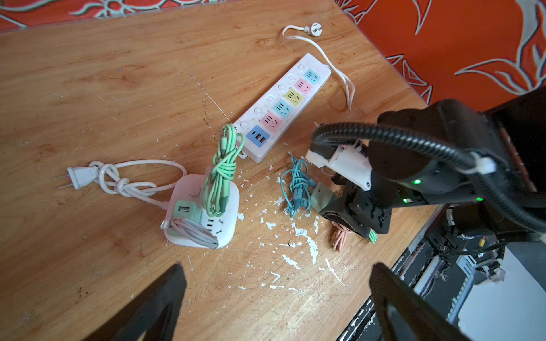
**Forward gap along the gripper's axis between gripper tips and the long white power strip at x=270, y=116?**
Measured along the approach axis, the fingertips are short of the long white power strip at x=270, y=116 by 31.8 centimetres.

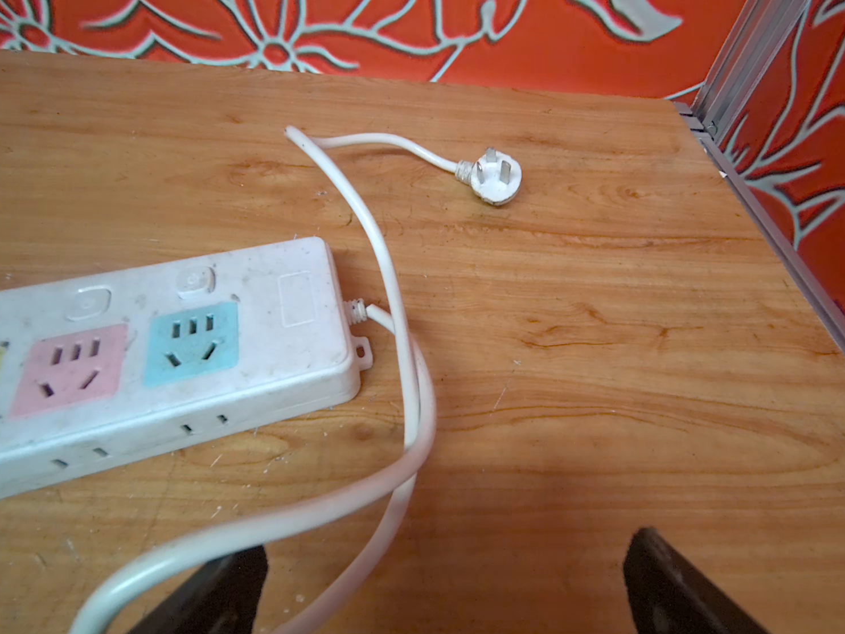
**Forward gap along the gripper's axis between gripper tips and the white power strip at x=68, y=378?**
Measured along the approach axis, the fingertips are short of the white power strip at x=68, y=378 by 6.2 centimetres.

